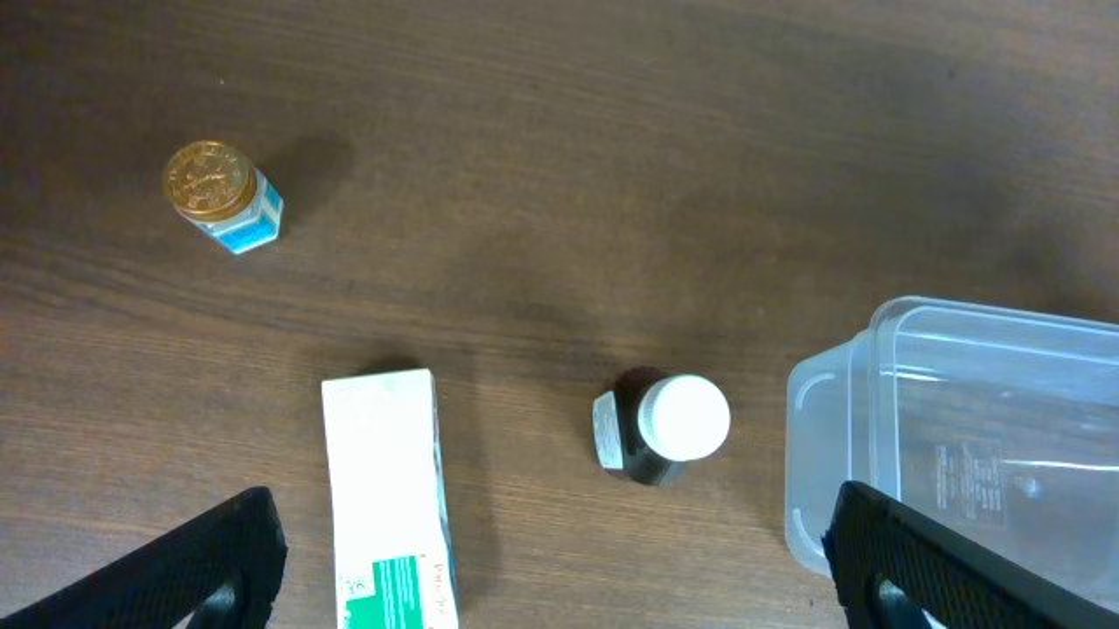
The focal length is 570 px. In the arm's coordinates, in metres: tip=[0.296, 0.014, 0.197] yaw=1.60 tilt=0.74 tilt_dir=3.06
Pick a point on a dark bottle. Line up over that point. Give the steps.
Dark bottle: at (661, 413)
Spot straight below the gripper: (516, 490)
Gap right in the picture ~ 0.047 m
Gap up in the picture ~ 0.029 m
Picture right, in the arm's axes = (cos(yaw), sin(yaw)) = (cos(1.60), sin(1.60)) = (-0.029, 1.000)
Picture up, in the arm's axes = (-sin(yaw), cos(yaw)) = (-1.000, -0.029)
Move = gap right * picture right + gap up * picture up = 0.047 * (-0.029, 1.000) + 0.029 * (-1.000, -0.029) = (-0.030, 0.046) m
Goal = tip + move = (0.296, 0.014) + (-0.030, 0.046) = (0.266, 0.060) m
Distance to move = sqrt((-0.030)**2 + 0.046**2) = 0.055 m
Lined up to begin with (within 0.02 m)? 0.055 >= 0.02, so no
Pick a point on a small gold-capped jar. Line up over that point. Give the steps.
Small gold-capped jar: at (219, 191)
Spot straight below the gripper: (516, 490)
Gap right in the picture ~ -0.145 m
Gap up in the picture ~ 0.134 m
Picture right, in the arm's axes = (cos(yaw), sin(yaw)) = (cos(1.60), sin(1.60)) = (-0.029, 1.000)
Picture up, in the arm's axes = (-sin(yaw), cos(yaw)) = (-1.000, -0.029)
Move = gap right * picture right + gap up * picture up = -0.145 * (-0.029, 1.000) + 0.134 * (-1.000, -0.029) = (-0.130, -0.149) m
Goal = tip + move = (0.296, 0.014) + (-0.130, -0.149) = (0.166, -0.135) m
Distance to move = sqrt((-0.130)**2 + (-0.149)**2) = 0.198 m
Lined up to begin with (within 0.02 m)? 0.198 >= 0.02, so no
